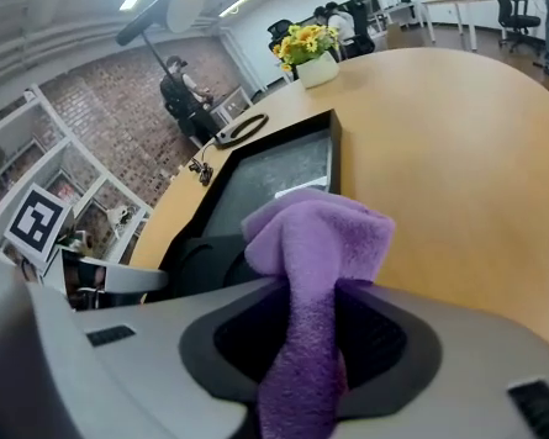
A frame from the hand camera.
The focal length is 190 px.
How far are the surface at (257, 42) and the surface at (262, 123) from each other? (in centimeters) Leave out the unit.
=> 513
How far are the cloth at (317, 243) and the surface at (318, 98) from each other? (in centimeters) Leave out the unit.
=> 42
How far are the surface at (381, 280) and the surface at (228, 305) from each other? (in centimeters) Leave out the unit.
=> 10
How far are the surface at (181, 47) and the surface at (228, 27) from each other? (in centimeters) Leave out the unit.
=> 172
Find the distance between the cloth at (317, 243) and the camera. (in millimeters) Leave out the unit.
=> 97
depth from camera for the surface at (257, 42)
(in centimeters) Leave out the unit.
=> 345
